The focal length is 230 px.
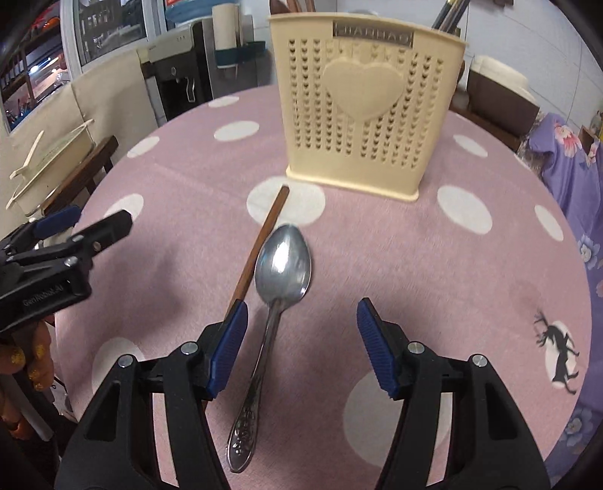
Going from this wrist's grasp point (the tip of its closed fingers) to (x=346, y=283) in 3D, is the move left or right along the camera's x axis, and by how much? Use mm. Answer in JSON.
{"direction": "right", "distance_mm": 28}

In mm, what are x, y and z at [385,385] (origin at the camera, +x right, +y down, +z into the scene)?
(30, 52, 69)

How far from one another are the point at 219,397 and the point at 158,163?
0.300 metres

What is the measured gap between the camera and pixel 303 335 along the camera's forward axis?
0.427ft

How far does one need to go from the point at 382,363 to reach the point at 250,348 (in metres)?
0.080

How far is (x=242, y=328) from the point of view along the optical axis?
0.106m

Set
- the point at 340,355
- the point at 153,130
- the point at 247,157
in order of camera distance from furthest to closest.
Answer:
the point at 153,130 > the point at 247,157 > the point at 340,355

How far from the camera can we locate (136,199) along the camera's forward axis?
0.219m

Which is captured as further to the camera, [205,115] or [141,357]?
[205,115]

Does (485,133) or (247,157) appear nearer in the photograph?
(247,157)

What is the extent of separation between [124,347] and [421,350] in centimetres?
18.3

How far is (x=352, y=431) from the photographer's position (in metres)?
0.093

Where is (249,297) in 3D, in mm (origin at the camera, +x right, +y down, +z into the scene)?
(-35, 35, 146)

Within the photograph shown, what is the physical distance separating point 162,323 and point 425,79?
246mm

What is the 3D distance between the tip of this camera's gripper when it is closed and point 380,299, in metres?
0.051

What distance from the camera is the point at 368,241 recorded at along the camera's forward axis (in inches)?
6.78

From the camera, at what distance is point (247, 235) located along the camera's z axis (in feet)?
0.587

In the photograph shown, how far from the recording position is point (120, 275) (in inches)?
6.15

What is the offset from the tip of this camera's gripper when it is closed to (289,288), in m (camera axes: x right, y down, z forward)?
(-0.009, -0.009, 0.009)

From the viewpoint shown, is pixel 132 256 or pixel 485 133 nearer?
pixel 132 256

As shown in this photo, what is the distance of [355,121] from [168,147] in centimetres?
29.1

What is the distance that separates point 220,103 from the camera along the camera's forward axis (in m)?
0.411

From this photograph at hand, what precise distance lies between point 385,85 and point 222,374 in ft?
0.611

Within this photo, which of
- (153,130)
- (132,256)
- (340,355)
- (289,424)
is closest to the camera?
(289,424)

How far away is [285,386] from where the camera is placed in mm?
111

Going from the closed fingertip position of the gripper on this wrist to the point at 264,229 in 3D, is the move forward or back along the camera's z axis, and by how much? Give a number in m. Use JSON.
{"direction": "forward", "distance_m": 0.048}

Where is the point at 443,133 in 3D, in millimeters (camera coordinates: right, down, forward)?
(239, -185, 306)
